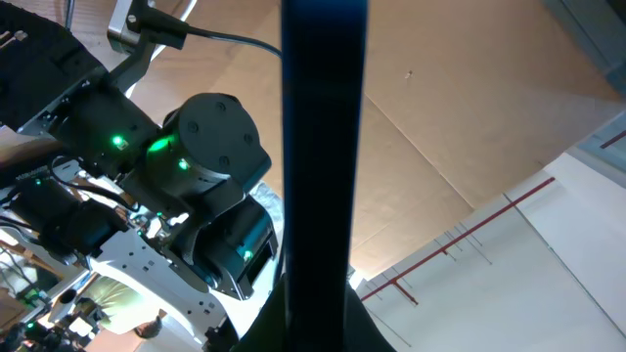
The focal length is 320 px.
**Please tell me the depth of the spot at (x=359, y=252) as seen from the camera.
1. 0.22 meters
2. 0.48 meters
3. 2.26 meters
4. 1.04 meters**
4.

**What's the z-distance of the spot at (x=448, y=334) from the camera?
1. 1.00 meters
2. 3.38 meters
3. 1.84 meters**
2.

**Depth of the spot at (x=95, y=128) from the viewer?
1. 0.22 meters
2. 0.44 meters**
1.

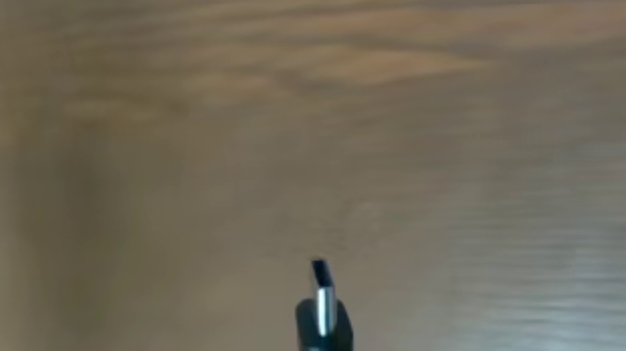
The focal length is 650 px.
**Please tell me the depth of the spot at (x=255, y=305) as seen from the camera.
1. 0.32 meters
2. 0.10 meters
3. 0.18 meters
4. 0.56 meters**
1.

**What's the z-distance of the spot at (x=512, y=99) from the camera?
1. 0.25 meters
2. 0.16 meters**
1.

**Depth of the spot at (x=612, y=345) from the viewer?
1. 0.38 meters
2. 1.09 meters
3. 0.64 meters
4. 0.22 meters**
4.

